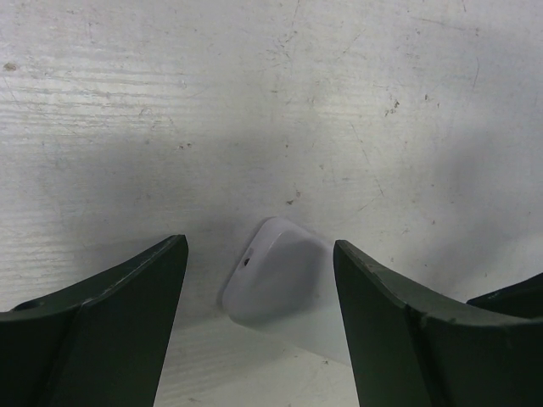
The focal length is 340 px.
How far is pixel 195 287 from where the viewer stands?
0.520 ft

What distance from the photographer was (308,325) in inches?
7.47

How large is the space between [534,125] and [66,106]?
0.299 metres

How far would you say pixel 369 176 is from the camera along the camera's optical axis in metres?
0.190

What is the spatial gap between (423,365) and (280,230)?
11.4cm

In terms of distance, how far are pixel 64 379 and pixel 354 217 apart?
15.6 centimetres

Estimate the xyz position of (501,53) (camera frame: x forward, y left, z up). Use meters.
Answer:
(0.217, -0.152, 0.101)

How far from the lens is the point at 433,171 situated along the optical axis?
210 mm

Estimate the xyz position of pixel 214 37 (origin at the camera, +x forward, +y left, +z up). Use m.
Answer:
(0.143, 0.024, 0.073)

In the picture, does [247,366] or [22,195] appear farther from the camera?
[247,366]

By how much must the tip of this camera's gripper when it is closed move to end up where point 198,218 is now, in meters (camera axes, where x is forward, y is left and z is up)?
(0.004, 0.028, 0.012)

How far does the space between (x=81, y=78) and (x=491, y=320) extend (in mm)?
148

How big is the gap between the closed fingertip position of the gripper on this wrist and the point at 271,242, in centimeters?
2.2

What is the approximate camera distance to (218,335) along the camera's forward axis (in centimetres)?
16.8

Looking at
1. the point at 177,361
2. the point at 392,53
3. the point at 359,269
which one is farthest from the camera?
the point at 392,53

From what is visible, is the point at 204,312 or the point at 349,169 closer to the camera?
the point at 204,312

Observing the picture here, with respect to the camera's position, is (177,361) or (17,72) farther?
(177,361)

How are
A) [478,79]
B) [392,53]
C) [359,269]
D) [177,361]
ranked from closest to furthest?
[359,269], [177,361], [392,53], [478,79]

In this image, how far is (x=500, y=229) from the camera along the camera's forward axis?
249 millimetres

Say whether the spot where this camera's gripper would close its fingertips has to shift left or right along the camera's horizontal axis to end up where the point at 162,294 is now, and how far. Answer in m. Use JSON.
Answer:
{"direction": "left", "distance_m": 0.034}

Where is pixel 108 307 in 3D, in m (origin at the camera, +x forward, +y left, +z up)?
(0.081, 0.039, -0.024)

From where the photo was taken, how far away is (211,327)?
166mm

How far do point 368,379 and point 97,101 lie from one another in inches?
5.36

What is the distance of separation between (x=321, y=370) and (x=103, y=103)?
184 mm

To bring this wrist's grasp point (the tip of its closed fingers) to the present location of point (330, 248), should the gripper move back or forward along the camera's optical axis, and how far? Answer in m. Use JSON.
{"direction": "forward", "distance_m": 0.038}

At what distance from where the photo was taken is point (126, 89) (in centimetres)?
13.3

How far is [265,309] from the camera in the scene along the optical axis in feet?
0.580
